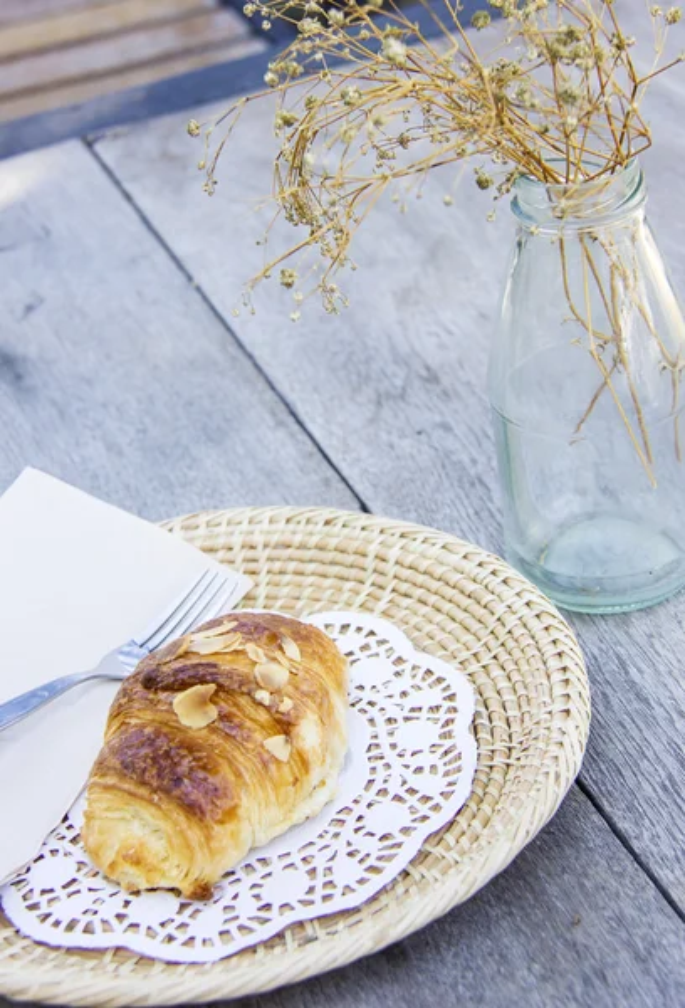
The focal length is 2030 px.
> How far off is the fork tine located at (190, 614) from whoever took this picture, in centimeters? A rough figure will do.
82 centimeters
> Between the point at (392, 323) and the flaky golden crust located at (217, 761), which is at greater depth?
the point at (392, 323)
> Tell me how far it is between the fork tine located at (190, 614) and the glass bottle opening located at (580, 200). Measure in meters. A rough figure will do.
0.23 meters
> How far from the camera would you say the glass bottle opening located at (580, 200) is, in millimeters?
730 millimeters
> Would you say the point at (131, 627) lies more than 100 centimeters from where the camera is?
no
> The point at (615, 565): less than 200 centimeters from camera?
yes
